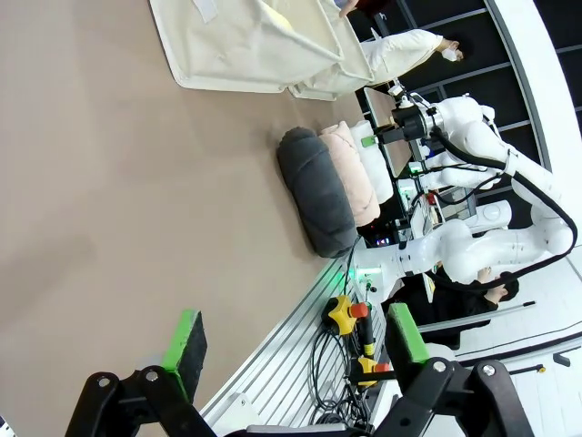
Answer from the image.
How much farther point (262, 233) is than point (267, 29) from the camera: 0.12 meters.
The depth of point (175, 182) is 0.32 meters.
Point (568, 143) lies at roughly 2.99 meters from the camera.
In this image, the depth of point (573, 185) is roughly 3.11 meters.
The camera sees point (494, 84) at a depth of 3.40 meters.
Seen from the camera, point (522, 31) lies at a depth of 2.82 meters.
